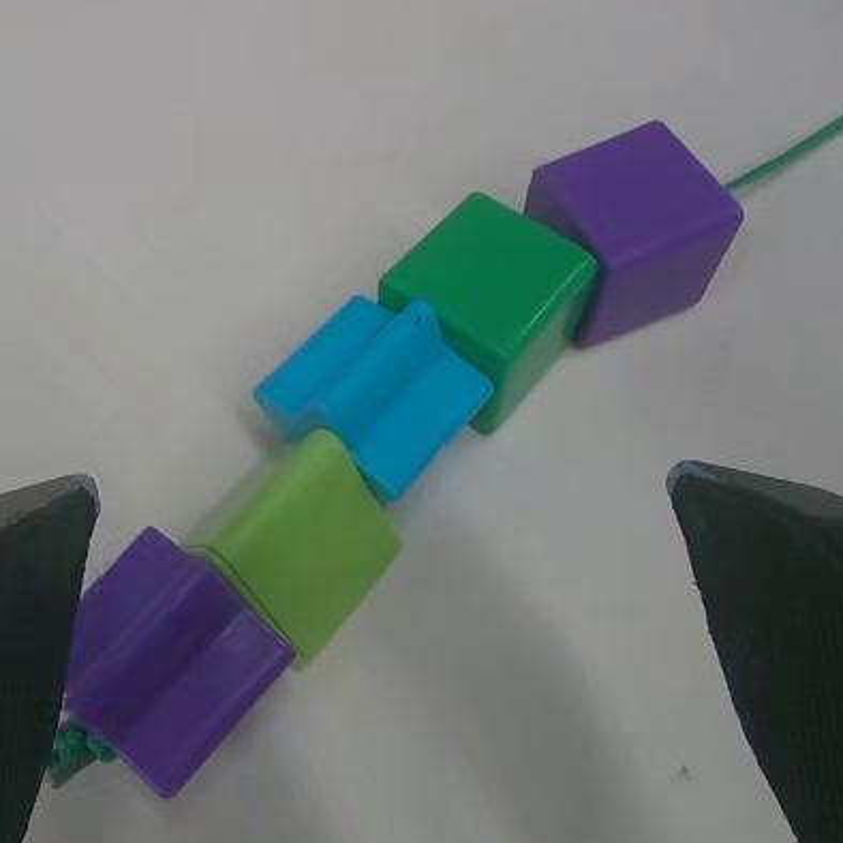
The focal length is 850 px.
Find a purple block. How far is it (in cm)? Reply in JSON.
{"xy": [634, 197], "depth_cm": 16.7}
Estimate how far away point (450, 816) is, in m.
0.14
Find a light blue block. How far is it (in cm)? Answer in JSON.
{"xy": [377, 379], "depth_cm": 15.6}
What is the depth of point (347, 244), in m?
0.20
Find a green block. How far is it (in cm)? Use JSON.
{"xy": [506, 283], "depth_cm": 16.1}
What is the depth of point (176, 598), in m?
0.13
